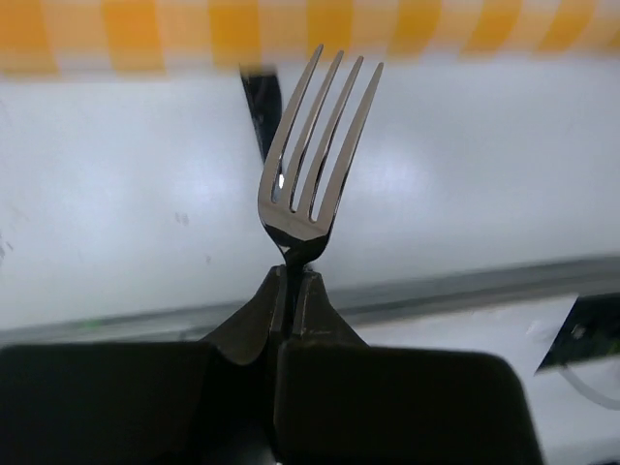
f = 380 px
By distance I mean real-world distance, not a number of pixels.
the spot at (1,93)–the spot at (168,263) distance: 14 centimetres
closer to camera (the spot at (145,307) vs the spot at (1,93)): the spot at (1,93)
the spot at (141,303) / the spot at (345,31) distance: 25 centimetres
the spot at (496,149) compared to the spot at (345,31), nearer: the spot at (345,31)
direct distance the spot at (145,307)–the spot at (243,296): 8 centimetres
the spot at (243,296) depth estimate: 32 centimetres
the spot at (168,263) range from camera: 29 centimetres
